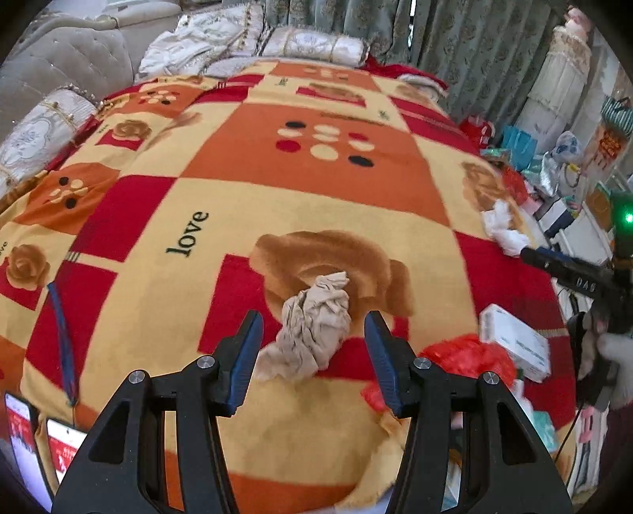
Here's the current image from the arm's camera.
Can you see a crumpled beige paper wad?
Yes
